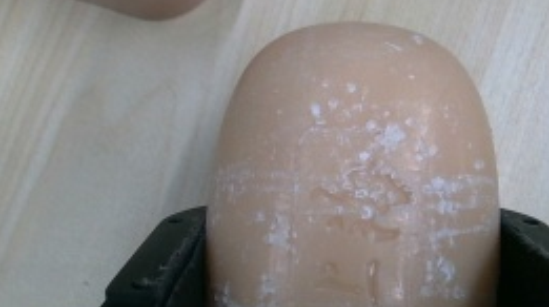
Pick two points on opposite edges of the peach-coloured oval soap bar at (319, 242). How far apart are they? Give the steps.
True span ≈ 5.2 cm
Edge pixels: (209, 242), (497, 242)
Span in pixels = 497 - 209 = 288 px
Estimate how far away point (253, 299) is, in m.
0.07
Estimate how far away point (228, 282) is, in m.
0.08
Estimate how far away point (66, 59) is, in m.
0.14
